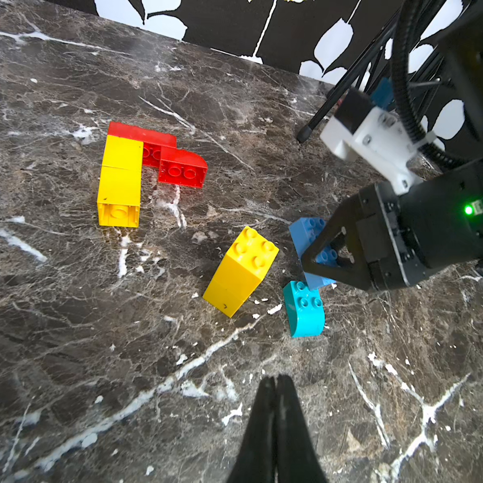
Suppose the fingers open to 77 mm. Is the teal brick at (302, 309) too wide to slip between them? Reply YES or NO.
NO.

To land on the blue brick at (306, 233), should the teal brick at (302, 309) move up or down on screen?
Up.

